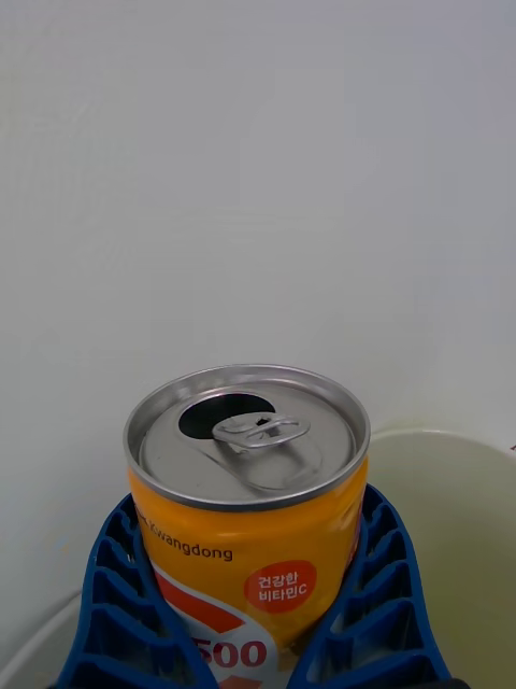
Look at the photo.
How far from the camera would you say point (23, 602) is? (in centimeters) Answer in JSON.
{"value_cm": 22.0}
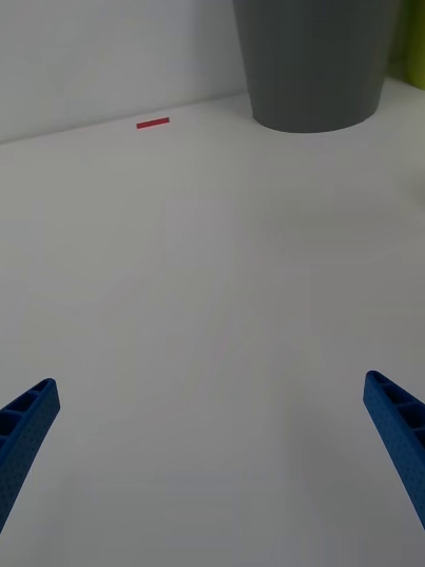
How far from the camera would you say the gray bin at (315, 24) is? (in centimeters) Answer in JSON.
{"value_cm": 38.9}
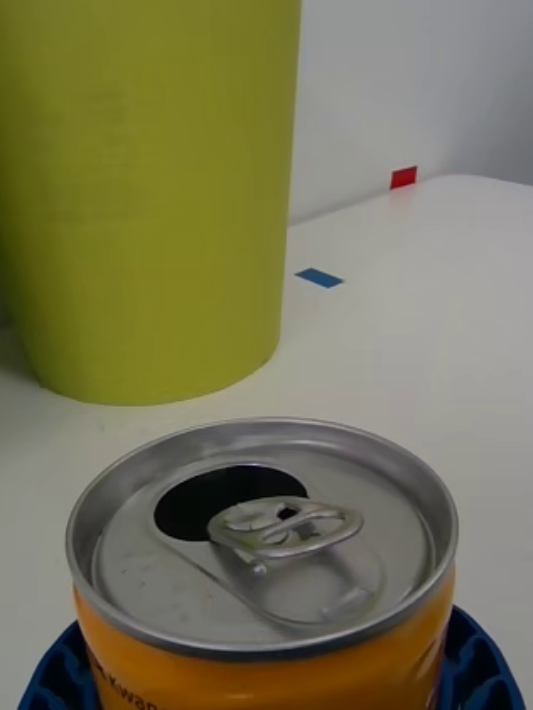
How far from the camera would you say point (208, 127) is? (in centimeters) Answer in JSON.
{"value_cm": 29.5}
